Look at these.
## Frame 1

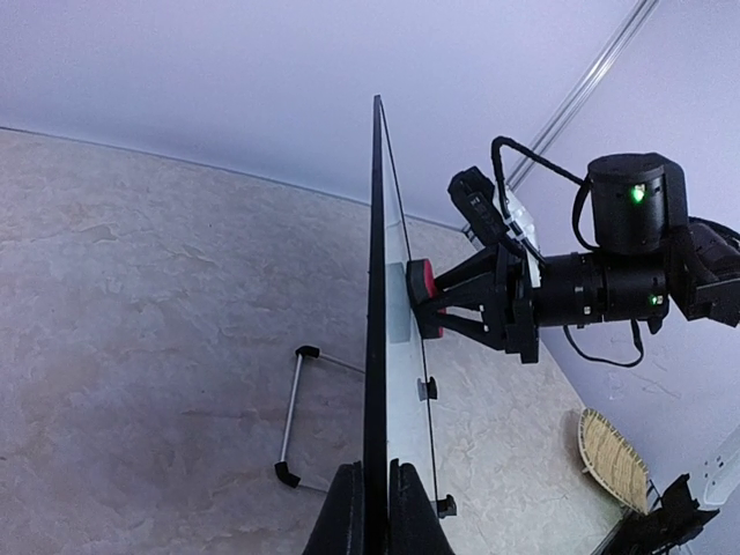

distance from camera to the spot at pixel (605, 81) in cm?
77.3 centimeters
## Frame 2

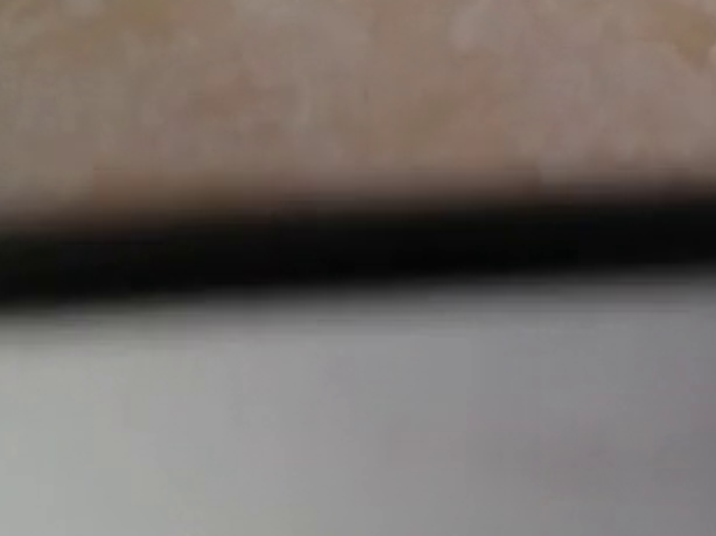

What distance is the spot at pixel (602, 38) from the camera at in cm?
42.0 centimeters
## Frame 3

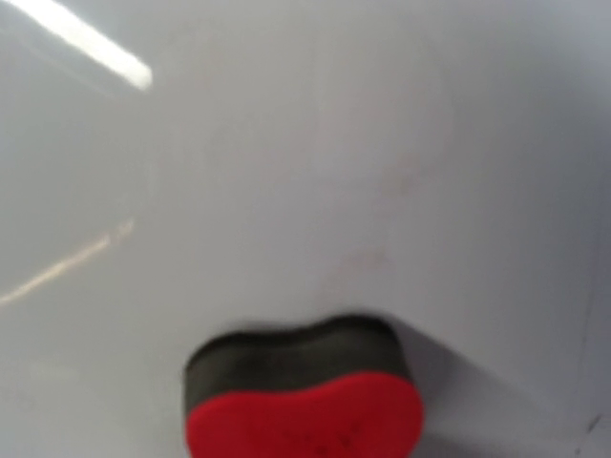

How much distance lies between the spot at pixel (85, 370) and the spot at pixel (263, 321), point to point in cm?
3.7 centimeters
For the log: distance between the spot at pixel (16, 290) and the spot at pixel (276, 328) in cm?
4.8 centimeters
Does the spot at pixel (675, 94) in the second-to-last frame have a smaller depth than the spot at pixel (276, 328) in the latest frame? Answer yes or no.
no
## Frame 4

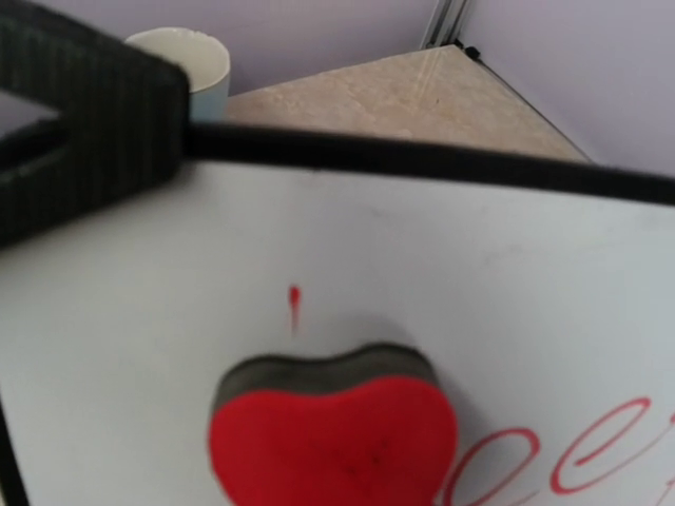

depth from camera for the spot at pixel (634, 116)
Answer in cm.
55.0 centimeters
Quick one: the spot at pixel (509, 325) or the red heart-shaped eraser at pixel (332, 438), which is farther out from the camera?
the spot at pixel (509, 325)
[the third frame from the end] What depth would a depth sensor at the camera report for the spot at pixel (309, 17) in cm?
41.9 centimeters
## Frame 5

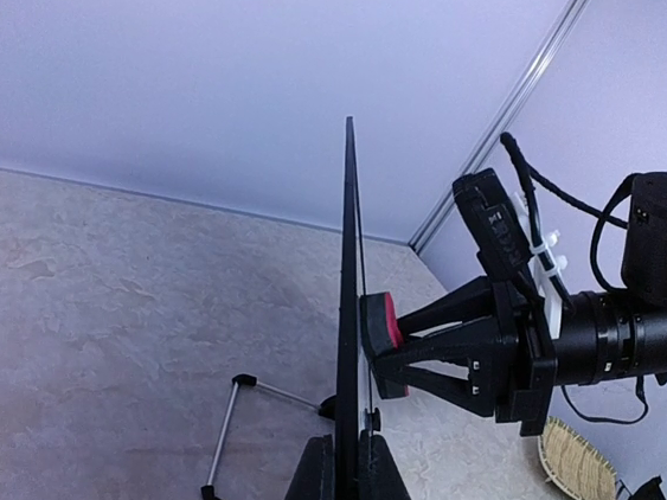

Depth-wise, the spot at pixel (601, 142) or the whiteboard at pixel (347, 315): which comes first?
the whiteboard at pixel (347, 315)
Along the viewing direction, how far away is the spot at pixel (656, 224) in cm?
17.0 centimeters
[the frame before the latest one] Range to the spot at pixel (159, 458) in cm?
9.1 centimeters
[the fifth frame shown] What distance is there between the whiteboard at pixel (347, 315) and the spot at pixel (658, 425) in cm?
78.9 centimeters
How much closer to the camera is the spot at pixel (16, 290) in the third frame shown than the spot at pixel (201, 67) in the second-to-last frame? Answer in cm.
31.0 centimeters
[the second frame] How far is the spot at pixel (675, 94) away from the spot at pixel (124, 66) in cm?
19.1 centimeters
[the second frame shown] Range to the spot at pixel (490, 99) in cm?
40.4 centimeters
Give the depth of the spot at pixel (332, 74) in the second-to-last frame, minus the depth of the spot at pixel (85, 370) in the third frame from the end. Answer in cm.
48.9 centimeters
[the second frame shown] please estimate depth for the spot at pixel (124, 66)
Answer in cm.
40.6 centimeters
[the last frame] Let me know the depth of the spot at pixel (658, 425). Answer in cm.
55.9 centimeters
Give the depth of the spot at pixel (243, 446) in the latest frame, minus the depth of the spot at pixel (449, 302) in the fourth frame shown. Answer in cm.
26.7 centimeters
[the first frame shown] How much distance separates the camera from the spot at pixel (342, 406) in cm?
40.5 centimeters
